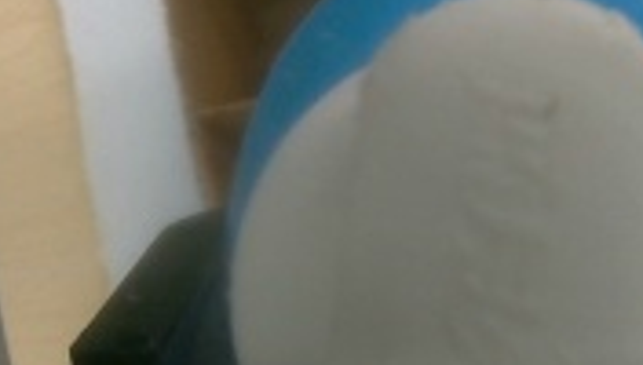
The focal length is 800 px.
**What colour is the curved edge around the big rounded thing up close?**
The curved edge is blue.

**I want to know how far the spot at (x=279, y=1) is from the camera. A rough figure will do. Say it as you would aloud.**
Four hundred sixty-seven millimetres.

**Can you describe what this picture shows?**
It's a blurry close-up of a large rounded greyish-white object with a blue edge, with a dark object beside it and tan, white and brown surfaces behind.

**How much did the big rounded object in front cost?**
I can't tell its price from a photo.

